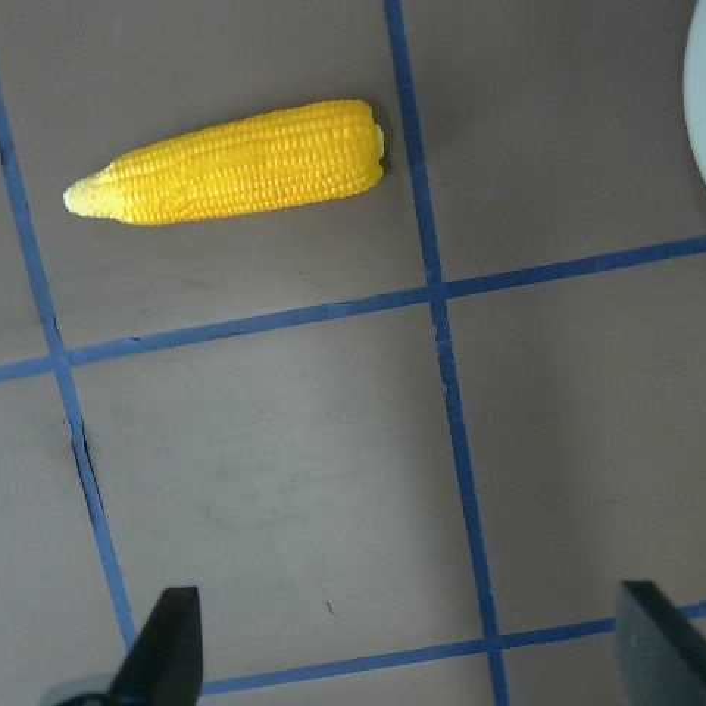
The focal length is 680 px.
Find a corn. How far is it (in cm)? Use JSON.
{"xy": [314, 153], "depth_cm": 35.7}
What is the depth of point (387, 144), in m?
0.40
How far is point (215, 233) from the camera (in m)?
0.41
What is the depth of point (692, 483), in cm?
43.1
